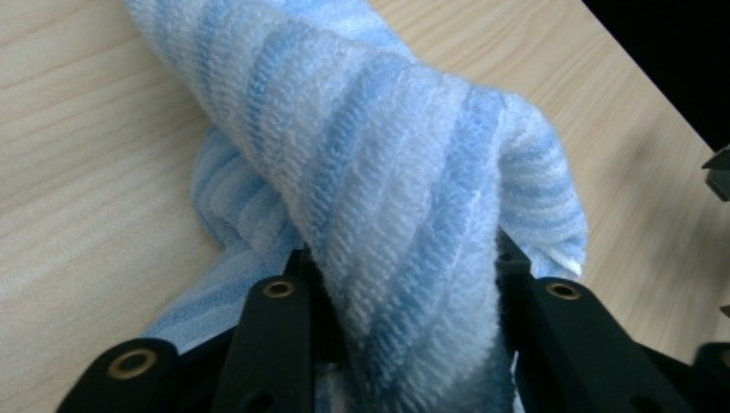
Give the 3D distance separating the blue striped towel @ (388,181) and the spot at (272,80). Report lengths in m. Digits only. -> 0.037
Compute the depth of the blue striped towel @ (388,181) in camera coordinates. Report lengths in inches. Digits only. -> 2.9
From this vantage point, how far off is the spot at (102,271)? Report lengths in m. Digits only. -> 0.119
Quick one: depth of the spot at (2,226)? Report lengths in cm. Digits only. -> 11.3
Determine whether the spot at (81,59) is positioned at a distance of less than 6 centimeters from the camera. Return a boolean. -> False
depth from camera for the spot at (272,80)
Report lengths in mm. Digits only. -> 85
